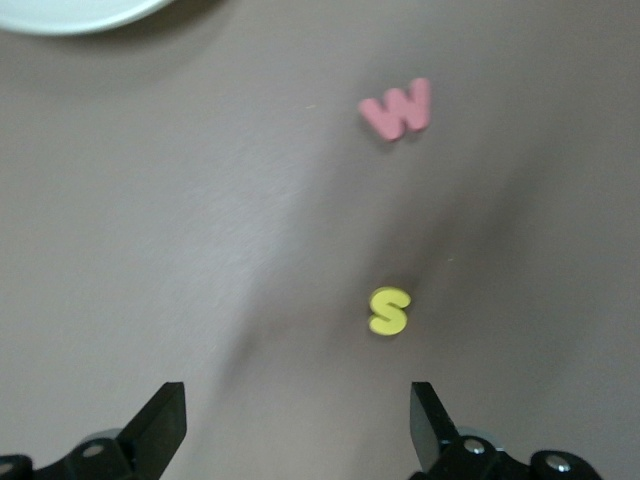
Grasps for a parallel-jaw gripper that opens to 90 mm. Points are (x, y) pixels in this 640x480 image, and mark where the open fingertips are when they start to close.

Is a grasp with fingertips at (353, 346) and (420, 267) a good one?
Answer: Yes

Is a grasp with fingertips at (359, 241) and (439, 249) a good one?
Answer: No

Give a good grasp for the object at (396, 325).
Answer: [[348, 301], [425, 317]]

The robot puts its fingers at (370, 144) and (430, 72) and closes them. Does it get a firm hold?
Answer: Yes

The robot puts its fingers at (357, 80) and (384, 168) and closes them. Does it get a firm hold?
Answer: No

